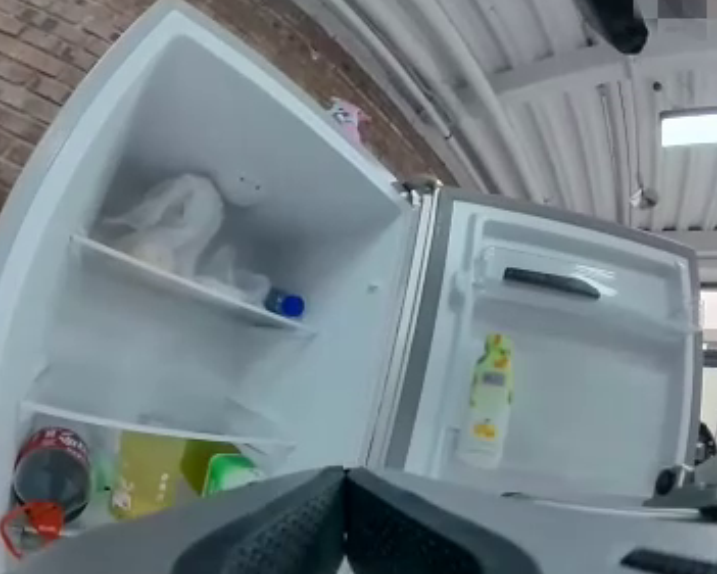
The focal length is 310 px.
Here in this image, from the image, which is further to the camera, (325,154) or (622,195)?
(622,195)

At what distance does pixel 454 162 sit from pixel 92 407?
205.2 centimetres

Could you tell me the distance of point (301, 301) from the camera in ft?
1.913

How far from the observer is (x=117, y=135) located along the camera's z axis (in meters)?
0.306

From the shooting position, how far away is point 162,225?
472mm

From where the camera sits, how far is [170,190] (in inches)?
17.88

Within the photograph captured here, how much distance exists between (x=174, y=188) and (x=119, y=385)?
413 mm

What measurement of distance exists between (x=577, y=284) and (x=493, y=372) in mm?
155

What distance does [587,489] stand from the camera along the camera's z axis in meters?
0.299

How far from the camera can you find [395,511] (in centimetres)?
7.1

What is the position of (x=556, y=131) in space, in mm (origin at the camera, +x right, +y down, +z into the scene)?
(1294, -1045, 1763)

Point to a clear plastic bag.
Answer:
(166, 223)

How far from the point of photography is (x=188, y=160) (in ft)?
1.532

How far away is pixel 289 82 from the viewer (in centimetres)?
36.1

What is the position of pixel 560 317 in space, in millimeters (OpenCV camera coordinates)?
(272, 36, 373)

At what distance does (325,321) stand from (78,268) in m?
0.493

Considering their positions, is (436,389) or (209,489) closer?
(436,389)

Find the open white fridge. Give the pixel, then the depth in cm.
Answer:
(82, 317), 47.9 cm

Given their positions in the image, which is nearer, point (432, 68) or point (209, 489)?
point (209, 489)
